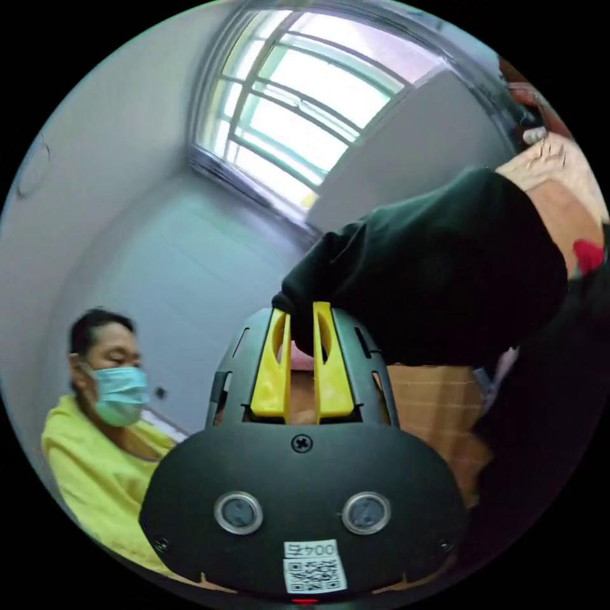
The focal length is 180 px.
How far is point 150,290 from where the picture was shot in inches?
52.72

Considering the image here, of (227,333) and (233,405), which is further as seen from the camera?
(227,333)

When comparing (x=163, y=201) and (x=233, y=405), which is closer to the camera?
(x=233, y=405)

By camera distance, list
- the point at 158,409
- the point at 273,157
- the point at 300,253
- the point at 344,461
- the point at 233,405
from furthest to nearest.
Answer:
the point at 300,253, the point at 273,157, the point at 158,409, the point at 233,405, the point at 344,461

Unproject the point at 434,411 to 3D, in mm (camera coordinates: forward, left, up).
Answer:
(323, -320, -250)

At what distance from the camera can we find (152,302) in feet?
4.342

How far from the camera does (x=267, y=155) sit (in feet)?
4.937

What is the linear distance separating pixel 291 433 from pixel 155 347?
1823 millimetres

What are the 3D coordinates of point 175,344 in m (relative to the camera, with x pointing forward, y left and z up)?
(1.332, 1.178, -0.310)

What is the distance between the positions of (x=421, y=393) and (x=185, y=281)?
6.445ft

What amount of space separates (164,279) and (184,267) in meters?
0.241

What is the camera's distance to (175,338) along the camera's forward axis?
1.346m

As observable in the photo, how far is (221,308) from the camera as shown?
5.311 ft

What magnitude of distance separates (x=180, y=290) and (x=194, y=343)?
54.9 cm

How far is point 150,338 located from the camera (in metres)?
1.239

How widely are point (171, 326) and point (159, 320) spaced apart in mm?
139

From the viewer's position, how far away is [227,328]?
1.589 m

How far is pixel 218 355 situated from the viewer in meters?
1.470

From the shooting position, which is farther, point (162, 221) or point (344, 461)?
point (162, 221)

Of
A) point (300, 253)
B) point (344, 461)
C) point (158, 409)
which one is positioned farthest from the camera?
point (300, 253)

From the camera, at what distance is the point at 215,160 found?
5.348 ft

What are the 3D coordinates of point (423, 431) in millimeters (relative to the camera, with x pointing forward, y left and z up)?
(314, -291, -299)

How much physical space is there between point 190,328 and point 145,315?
0.487m
